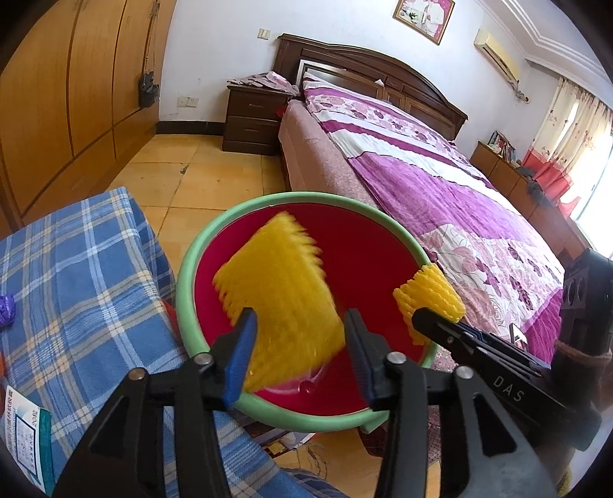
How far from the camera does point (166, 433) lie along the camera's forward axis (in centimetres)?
10.1

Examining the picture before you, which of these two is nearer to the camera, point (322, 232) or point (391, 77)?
point (322, 232)

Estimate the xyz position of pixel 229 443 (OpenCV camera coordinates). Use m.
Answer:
(-0.049, 0.125, 0.111)

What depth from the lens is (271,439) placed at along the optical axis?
0.289 m

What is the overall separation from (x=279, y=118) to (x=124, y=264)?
1.618m

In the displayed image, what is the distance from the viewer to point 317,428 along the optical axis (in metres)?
0.119

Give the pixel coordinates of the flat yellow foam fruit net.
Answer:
(279, 302)

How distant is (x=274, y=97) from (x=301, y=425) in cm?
171.7

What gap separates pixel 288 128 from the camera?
1266 millimetres

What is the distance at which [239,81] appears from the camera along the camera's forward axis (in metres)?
1.317

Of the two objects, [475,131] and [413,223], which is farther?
[475,131]

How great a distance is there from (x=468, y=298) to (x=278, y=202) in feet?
1.175

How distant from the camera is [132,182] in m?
1.092

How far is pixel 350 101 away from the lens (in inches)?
55.25

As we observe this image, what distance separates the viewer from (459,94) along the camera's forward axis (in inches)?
65.56

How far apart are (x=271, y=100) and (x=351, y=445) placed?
1870 mm

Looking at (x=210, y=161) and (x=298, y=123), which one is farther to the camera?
(x=210, y=161)

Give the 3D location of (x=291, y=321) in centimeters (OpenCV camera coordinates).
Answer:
(-0.7, 3.9, 12.9)
